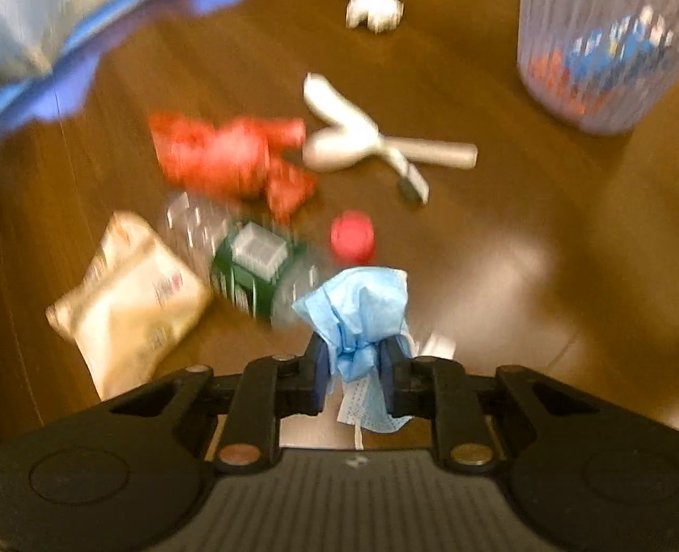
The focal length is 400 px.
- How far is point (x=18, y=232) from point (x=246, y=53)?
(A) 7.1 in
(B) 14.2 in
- B
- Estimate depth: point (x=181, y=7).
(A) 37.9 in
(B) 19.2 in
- B
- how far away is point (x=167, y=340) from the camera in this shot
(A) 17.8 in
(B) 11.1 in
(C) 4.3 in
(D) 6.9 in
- B
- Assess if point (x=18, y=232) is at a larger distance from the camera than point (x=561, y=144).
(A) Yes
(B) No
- A
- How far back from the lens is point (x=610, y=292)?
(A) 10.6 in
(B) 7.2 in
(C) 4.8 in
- A
